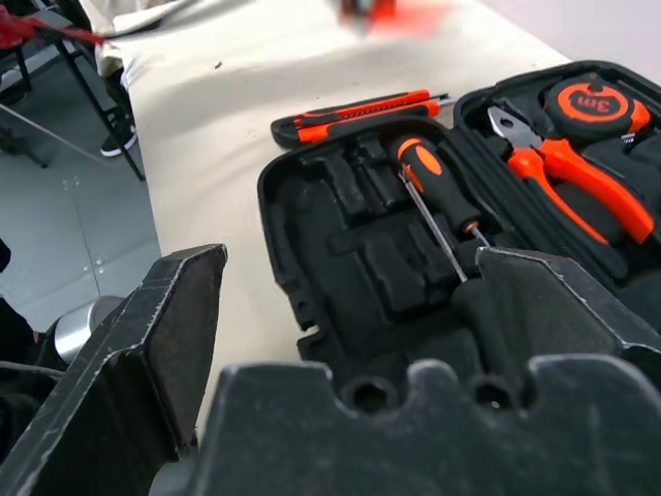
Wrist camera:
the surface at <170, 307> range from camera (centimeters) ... 6.6
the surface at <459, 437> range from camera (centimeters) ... 4.3
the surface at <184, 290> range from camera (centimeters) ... 7.1
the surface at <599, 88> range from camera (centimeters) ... 28.4
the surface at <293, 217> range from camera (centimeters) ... 27.8
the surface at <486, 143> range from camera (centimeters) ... 26.7
